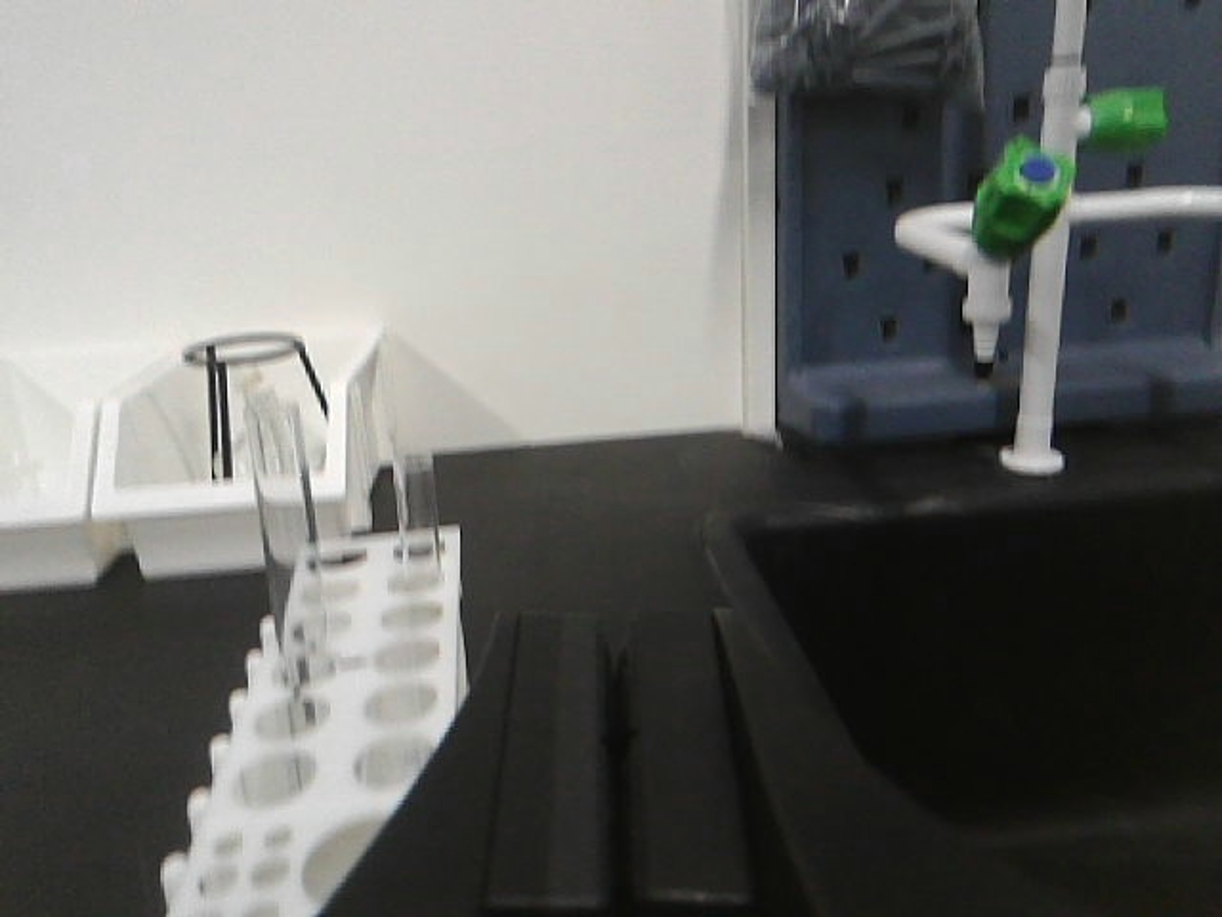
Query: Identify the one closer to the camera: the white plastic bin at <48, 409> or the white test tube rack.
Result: white test tube rack
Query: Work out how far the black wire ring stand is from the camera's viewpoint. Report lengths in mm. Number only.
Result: 702
